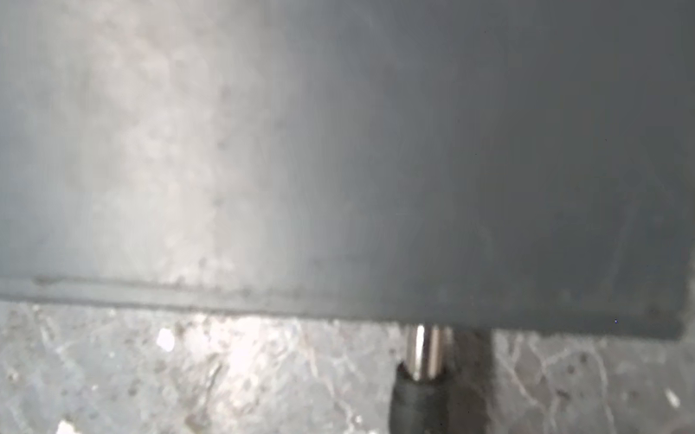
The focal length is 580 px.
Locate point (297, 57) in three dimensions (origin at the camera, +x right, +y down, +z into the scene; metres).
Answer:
(-0.006, -0.018, 0.069)

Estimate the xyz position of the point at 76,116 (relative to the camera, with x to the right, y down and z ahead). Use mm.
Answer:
(-34, -12, 78)

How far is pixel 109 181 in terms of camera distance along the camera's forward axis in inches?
3.05

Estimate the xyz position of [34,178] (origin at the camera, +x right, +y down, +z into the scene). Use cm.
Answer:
(-4.0, -0.5, 8.2)

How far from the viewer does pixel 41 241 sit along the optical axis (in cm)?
8.3

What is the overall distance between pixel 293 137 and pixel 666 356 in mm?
65

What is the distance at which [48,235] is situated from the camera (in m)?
0.083

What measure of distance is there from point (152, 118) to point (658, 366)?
8.0cm

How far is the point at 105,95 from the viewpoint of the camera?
7.5 centimetres

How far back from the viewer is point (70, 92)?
0.253ft

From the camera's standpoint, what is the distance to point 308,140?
7.0 centimetres

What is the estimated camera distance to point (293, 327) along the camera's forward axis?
0.327ft

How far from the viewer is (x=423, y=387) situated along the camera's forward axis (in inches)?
3.28

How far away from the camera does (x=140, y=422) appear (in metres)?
0.111
